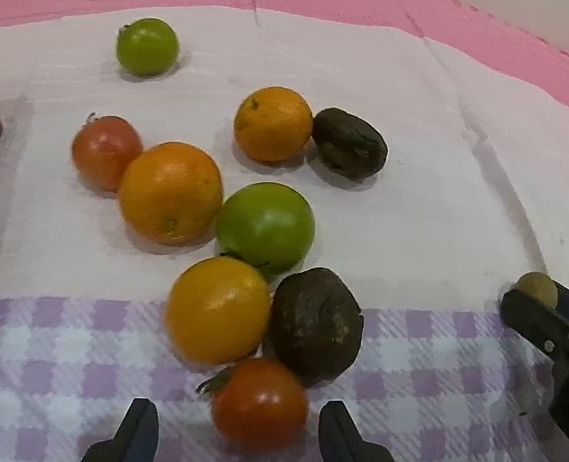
1. Not the pixel distance, the real one: how far is pixel column 54, row 402 from pixel column 112, row 230 (inches)?
about 2.9 inches
2. Not the pixel distance, the real one: how far is pixel column 79, row 6 from pixel column 287, row 426 (inches)?
about 13.3 inches
3. Not the pixel distance, the real one: how far is pixel column 75, row 118 from pixel column 494, row 122 (inches)?
about 10.7 inches
4. Compare the depth of pixel column 172, row 182 and pixel column 112, row 230; which is closer to the camera?
pixel column 172, row 182
5. Is pixel column 75, row 118 less than 4 inches out from the lens? Yes or no?
no
6. what depth is pixel column 79, row 6 at
Measure in inches.
about 10.1 inches
7. depth from camera for pixel column 494, row 122
Measure in inches.
about 9.9 inches
